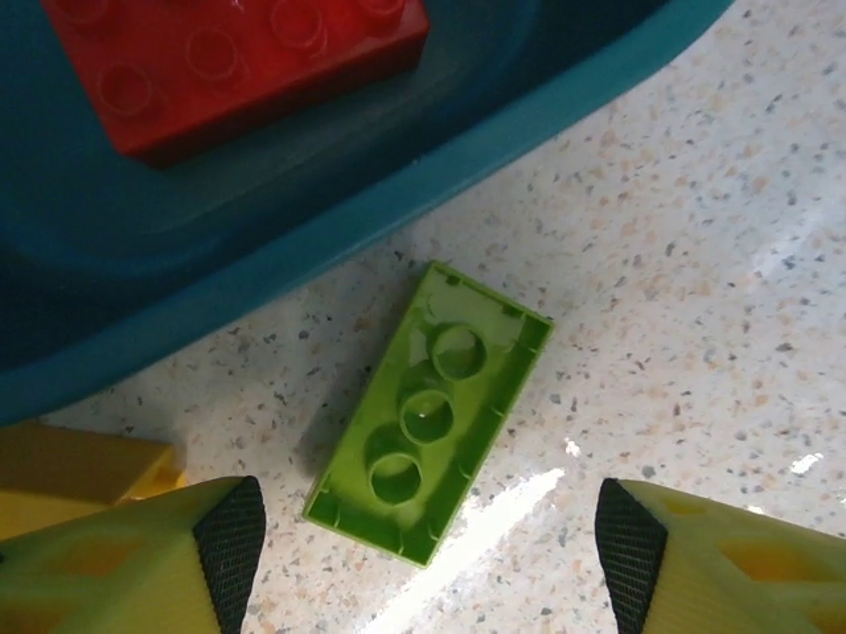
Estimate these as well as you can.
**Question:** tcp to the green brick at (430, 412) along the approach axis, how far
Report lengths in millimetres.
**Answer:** 27 millimetres.

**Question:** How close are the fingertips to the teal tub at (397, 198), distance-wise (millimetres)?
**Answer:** 59 millimetres.

